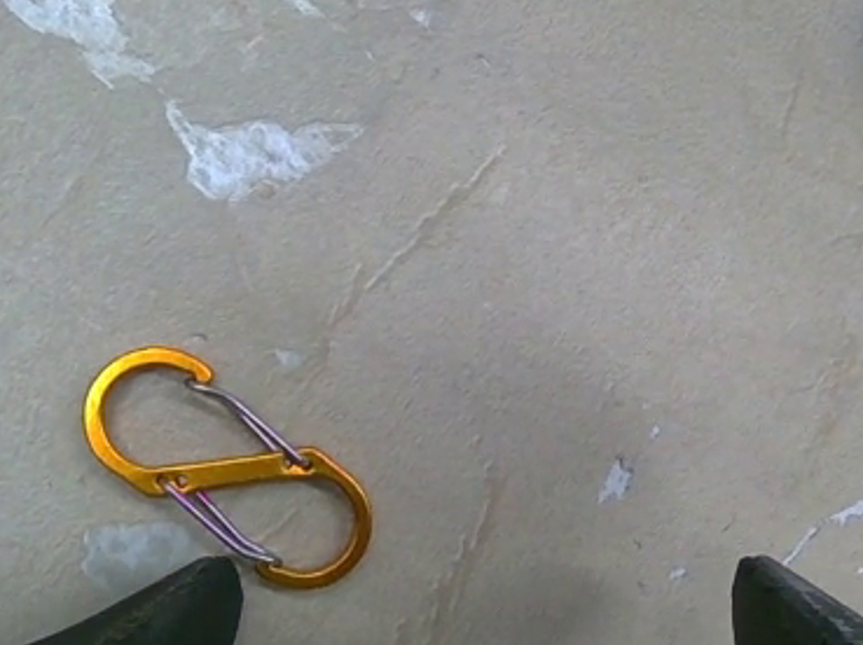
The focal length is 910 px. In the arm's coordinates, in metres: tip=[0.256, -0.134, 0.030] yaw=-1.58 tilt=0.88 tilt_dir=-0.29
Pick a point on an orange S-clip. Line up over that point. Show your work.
Orange S-clip: pixel (185, 482)
Spot straight below the gripper: (456, 563)
Gap right in the image ≈ -0.045 m
Gap up in the image ≈ 0.016 m
Image right, in the arm's axes = (cos(yaw), sin(yaw)) = (cos(-1.58), sin(-1.58)) = (-0.009, -1.000)
Image up, in the arm's axes = (-sin(yaw), cos(yaw)) = (1.000, -0.009)
Move = gap right * image right + gap up * image up = -0.045 * (-0.009, -1.000) + 0.016 * (1.000, -0.009) = (0.016, 0.045) m
Target = tip + move = (0.256, -0.134) + (0.016, 0.045) = (0.272, -0.089) m
Distance to move = sqrt(0.016^2 + 0.045^2) = 0.048 m
Lined up to begin with (within 0.02 m)? 0.048 >= 0.02, so no
